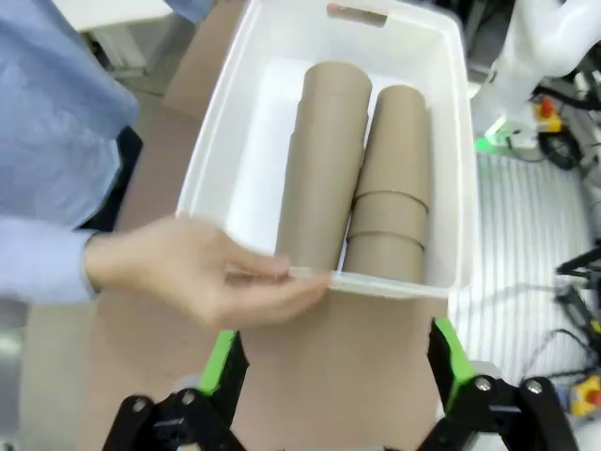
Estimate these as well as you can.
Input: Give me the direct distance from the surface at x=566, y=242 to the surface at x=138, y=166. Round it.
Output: approximately 39 inches
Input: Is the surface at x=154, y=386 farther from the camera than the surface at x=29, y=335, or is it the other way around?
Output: the surface at x=29, y=335
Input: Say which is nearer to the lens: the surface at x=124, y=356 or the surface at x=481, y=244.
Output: the surface at x=124, y=356
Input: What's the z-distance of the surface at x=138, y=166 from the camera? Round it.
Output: approximately 24 inches
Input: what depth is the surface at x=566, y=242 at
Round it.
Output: approximately 27 inches
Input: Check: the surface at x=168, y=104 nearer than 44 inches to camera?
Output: yes
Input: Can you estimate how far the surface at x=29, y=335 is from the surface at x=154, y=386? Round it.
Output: approximately 58 inches
